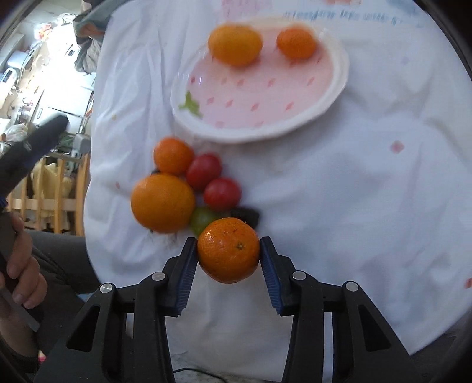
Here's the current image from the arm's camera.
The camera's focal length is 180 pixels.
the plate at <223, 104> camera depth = 19 centimetres
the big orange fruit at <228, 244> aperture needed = 4 centimetres
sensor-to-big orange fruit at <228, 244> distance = 10 centimetres
